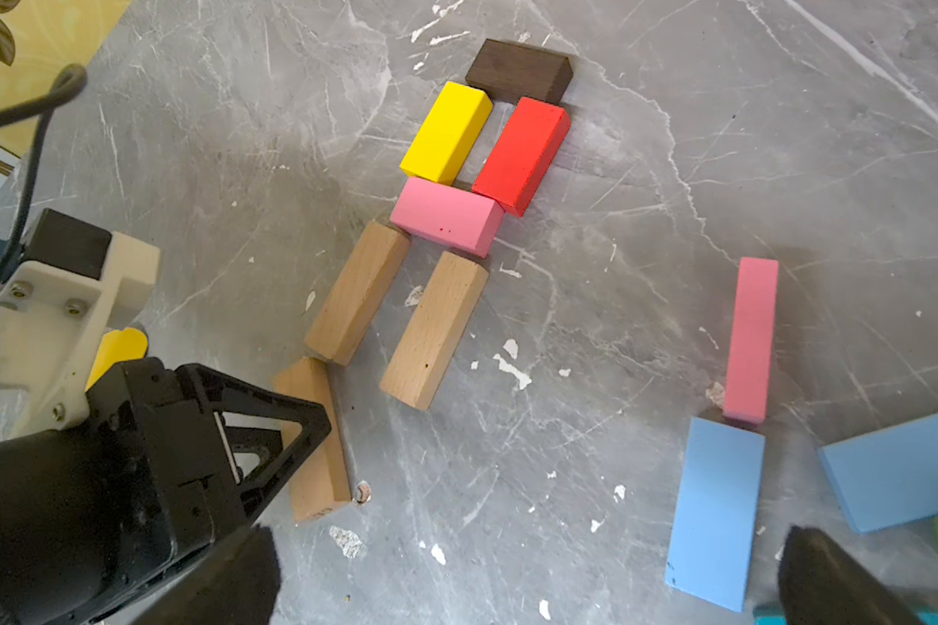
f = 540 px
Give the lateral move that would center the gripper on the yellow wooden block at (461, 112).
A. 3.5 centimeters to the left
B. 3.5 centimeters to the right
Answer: A
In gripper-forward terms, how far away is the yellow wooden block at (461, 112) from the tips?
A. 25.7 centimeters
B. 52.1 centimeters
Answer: A
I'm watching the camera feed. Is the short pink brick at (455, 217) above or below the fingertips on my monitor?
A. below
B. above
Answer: B
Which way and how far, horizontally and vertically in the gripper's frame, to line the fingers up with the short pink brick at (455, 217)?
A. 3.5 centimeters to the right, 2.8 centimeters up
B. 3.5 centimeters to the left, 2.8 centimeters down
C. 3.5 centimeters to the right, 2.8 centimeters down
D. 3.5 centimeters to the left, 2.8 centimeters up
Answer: B
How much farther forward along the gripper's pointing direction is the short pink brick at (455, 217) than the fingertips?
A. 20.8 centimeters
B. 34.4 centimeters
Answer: A
